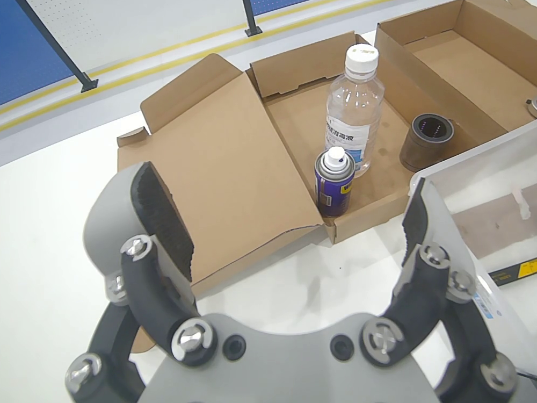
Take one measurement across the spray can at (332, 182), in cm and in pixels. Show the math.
Physical span ≈ 4.0 cm
Edge pixels: (315, 182), (352, 182)
Span in the image = 352 − 315 = 37 px
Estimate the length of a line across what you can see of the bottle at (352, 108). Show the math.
Physical span ≈ 6.0 cm
Edge pixels: (326, 106), (381, 112)
Span in the image = √((381 − 326)² + (112 − 106)²) = 55 px
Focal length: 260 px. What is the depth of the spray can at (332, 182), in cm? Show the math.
Distance = focal length × physical span ÷ span in the image = 260 × 4.0 ÷ 37 = 28.1 cm
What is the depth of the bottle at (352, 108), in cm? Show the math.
Distance = focal length × physical span ÷ span in the image = 260 × 6.0 ÷ 55 = 28.4 cm
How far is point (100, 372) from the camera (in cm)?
6.1
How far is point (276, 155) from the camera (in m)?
0.334
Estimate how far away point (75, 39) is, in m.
1.861
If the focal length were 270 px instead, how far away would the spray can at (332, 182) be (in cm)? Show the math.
Distance = focal length × physical span ÷ span in the image = 270 × 4.0 ÷ 37 = 29.2 cm
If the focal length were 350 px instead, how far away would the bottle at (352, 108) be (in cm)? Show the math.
Distance = focal length × physical span ÷ span in the image = 350 × 6.0 ÷ 55 = 38.2 cm
